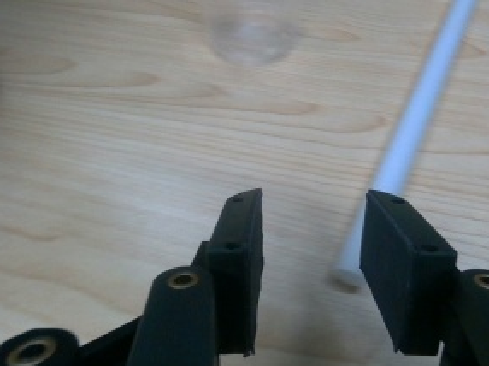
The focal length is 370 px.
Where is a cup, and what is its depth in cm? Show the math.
Location: (253, 31)
Edge pixels: (207, 33), (298, 33)
Size in the image = 298 − 207 = 91 px
True size ≈ 5.0 cm
Depth = focal length × true size ÷ size in the image = 370 × 5.0 ÷ 91 = 20.3 cm
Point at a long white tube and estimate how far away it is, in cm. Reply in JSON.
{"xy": [394, 170], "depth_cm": 15.7}
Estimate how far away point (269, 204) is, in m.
0.154
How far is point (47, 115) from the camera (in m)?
0.181
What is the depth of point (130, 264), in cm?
14.1
